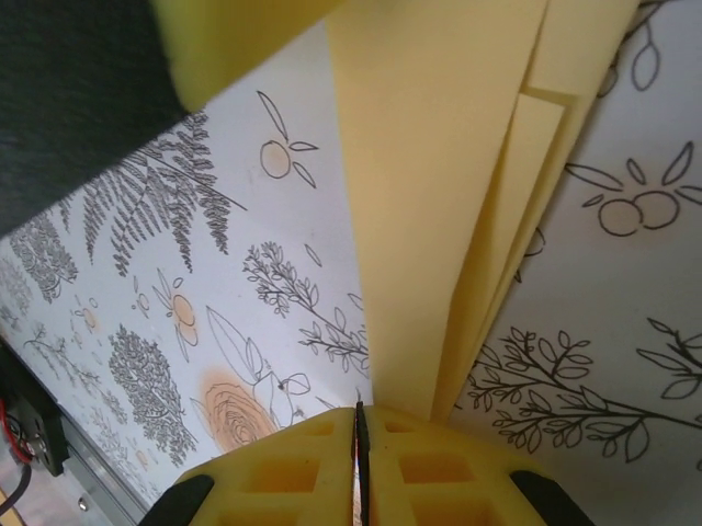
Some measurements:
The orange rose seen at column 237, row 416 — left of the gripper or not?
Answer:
Yes
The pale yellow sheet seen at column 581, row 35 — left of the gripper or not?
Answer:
No
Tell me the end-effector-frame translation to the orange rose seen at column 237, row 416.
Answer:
Left 3.8 centimetres / down 2.9 centimetres / forward 3.2 centimetres
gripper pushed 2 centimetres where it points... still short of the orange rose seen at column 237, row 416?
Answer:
Yes
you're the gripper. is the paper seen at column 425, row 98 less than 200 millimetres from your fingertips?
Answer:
Yes
